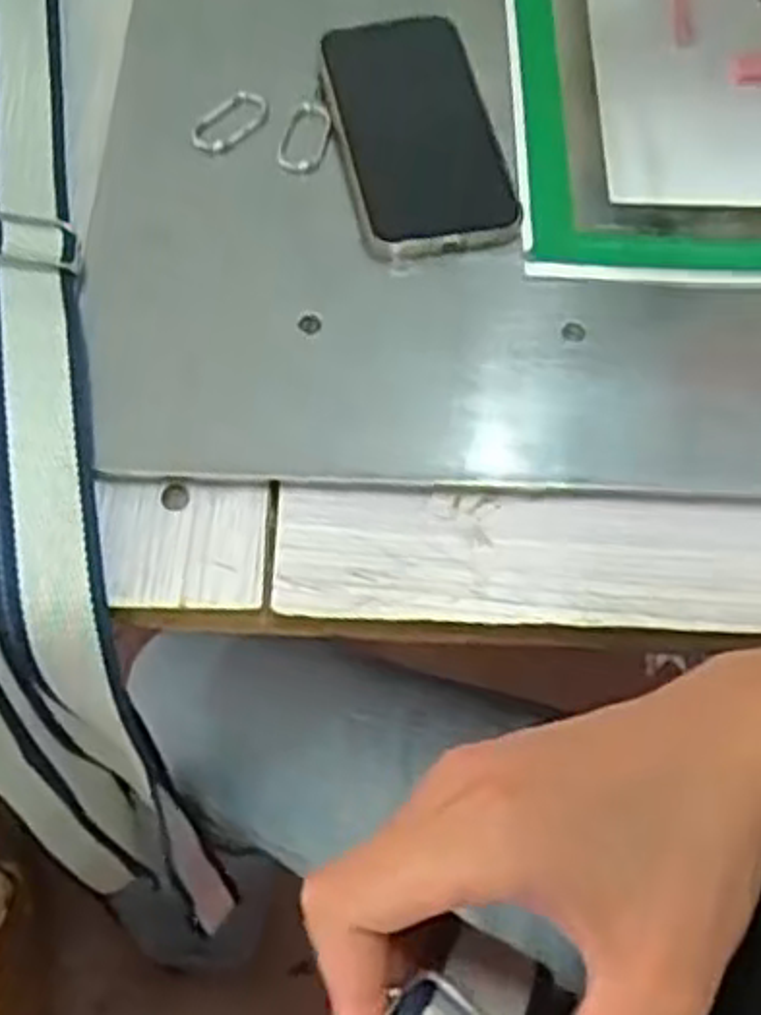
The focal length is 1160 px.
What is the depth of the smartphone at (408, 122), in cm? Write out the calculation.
Edges: (388, 19), (448, 252)
Physical size across the line of sight ≈ 11.2 cm
Apparent size = √((448 - 388)² + (252 - 19)²) = 241 px
Distance = focal length × physical size / apparent size = 1160 × 11.2 / 241 = 53.9 cm
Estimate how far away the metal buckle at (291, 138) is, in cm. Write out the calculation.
Edges: (321, 102), (293, 174)
Physical size across the line of sight ≈ 3.6 cm
Apparent size = √((321 - 293)² + (174 - 102)²) = 77 px
Distance = focal length × physical size / apparent size = 1160 × 3.6 / 77 = 54.2 cm
